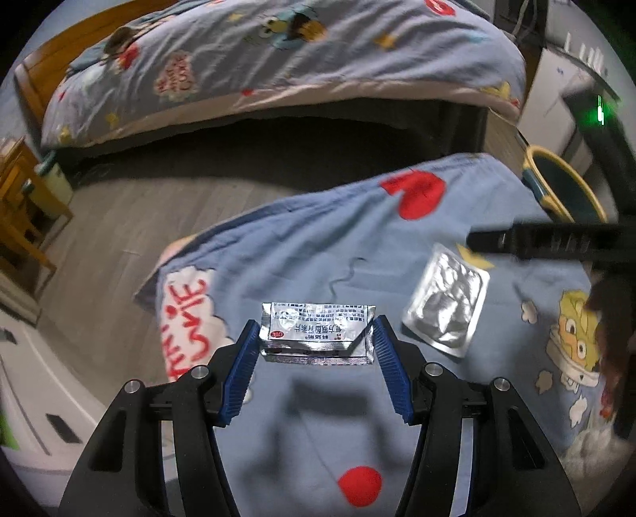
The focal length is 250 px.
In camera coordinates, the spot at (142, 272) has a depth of 49.1 cm.
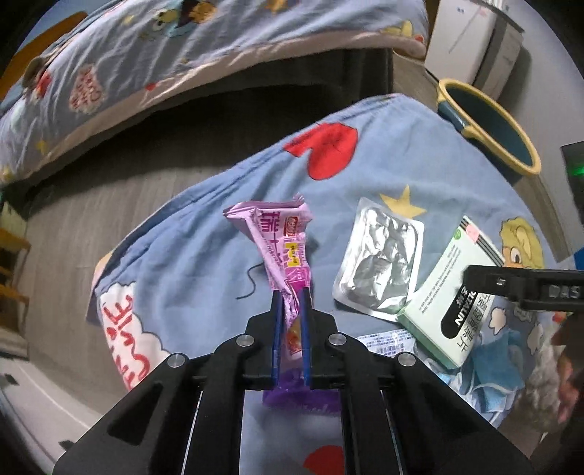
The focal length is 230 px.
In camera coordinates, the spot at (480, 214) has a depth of 19.1 cm.
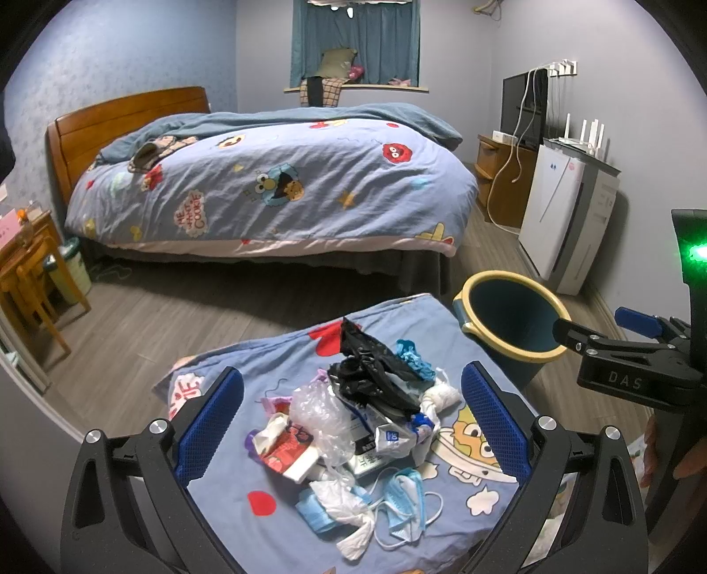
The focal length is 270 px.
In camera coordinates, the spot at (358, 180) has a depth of 61.3 cm.
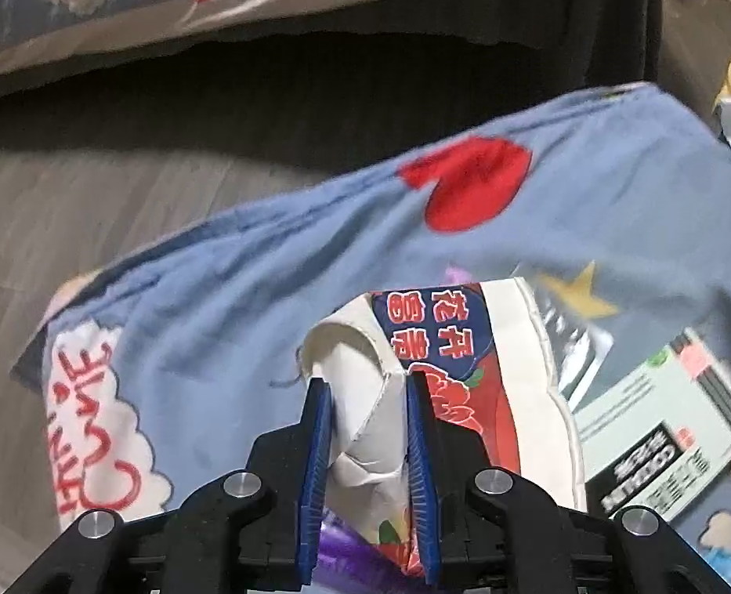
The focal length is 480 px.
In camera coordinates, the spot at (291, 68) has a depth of 76.0 cm.
